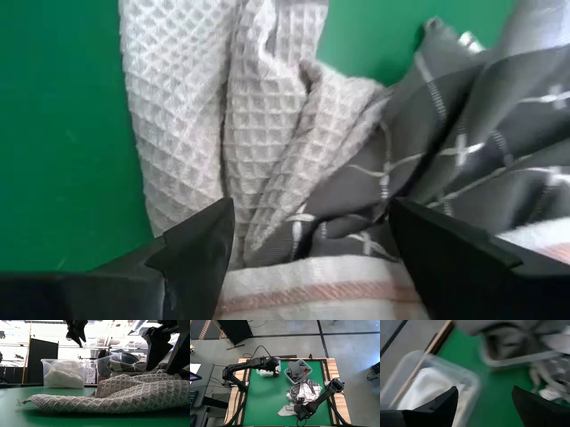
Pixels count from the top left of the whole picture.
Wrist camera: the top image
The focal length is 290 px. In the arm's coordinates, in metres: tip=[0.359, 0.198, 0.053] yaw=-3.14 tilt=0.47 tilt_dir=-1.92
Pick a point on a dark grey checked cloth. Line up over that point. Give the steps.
Dark grey checked cloth: pixel (463, 160)
Spot straight below the gripper: (313, 208)
Error right in the image ≈ 0.051 m
Error up in the image ≈ 0.018 m
Image right, in the arm's axes = (cos(yaw), sin(yaw)) = (cos(-3.14), sin(-3.14)) = (-1.000, -0.002)
Image up, in the arm's axes = (-sin(yaw), cos(yaw)) = (0.002, -1.000)
Move = error right × image right + error up × image up = 0.051 × (-1.000, -0.002) + 0.018 × (0.002, -1.000) = (-0.051, -0.018) m
New position = tip + move = (0.359, 0.198) + (-0.051, -0.018) = (0.308, 0.180) m
Length of the move = √((-0.051)² + (-0.018)²) = 0.054 m
Lined up to begin with (within 0.02 m)? 0.054 ≥ 0.02, so no
